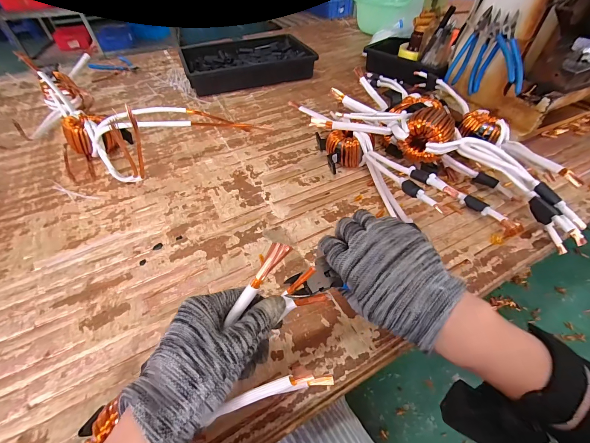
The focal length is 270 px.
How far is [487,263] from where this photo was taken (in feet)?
1.225

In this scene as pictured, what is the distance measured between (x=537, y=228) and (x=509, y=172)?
10.2 cm

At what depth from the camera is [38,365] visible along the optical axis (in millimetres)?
294

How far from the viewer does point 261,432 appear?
253 millimetres

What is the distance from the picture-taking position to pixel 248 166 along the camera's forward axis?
526 mm

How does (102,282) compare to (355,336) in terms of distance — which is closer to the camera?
(355,336)

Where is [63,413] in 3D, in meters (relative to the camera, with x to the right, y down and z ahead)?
(-0.225, 0.186, 0.265)

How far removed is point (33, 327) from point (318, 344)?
1.098ft

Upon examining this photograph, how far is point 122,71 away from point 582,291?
188.1 centimetres

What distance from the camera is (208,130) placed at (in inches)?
24.35

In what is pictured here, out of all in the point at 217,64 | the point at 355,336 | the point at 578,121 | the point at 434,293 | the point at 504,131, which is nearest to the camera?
the point at 434,293

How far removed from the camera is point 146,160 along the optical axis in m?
0.535

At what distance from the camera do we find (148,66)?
896 millimetres

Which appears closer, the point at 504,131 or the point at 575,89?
the point at 504,131

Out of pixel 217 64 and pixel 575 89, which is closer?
pixel 575 89

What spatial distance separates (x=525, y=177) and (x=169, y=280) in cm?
50.4

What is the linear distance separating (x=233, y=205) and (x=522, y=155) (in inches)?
19.75

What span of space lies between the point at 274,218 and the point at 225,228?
76 millimetres

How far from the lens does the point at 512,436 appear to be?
7.82 inches

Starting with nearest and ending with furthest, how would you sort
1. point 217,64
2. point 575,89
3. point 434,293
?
point 434,293, point 575,89, point 217,64

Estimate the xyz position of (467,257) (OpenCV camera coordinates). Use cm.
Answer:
(23.9, 5.0, 37.8)

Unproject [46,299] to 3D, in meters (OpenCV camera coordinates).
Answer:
(-0.316, 0.100, 0.347)

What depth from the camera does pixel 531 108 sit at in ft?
1.820
